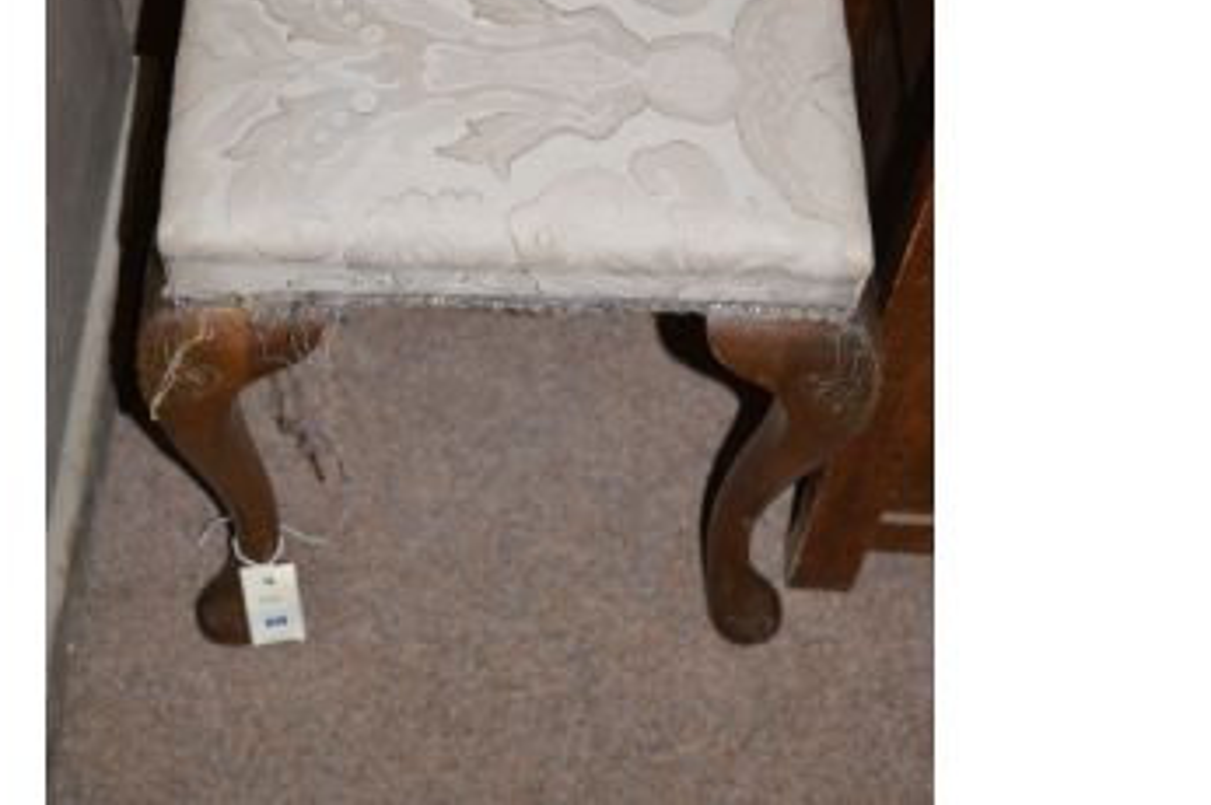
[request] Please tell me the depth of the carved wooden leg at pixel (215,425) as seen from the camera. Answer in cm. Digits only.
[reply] 167.8
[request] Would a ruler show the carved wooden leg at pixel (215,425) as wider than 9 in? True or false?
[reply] false
